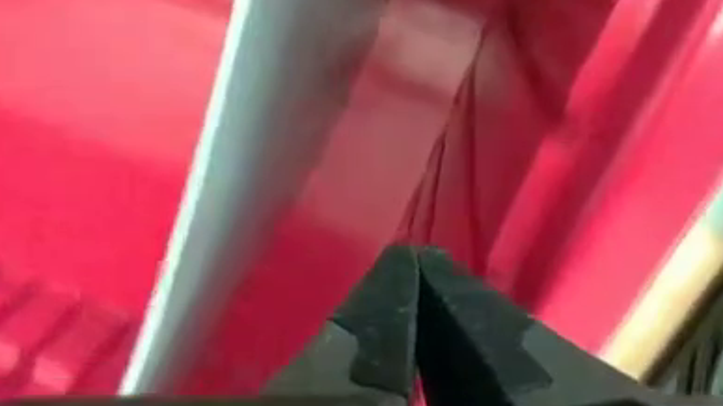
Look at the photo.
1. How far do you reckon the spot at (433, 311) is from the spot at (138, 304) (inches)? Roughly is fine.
12 inches.
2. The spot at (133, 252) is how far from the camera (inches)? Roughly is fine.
13 inches.
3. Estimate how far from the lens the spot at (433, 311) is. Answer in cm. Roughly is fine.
9 centimeters.
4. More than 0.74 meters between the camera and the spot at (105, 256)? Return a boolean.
False
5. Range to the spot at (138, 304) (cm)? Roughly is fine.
35 centimeters.
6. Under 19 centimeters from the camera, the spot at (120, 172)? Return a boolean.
False
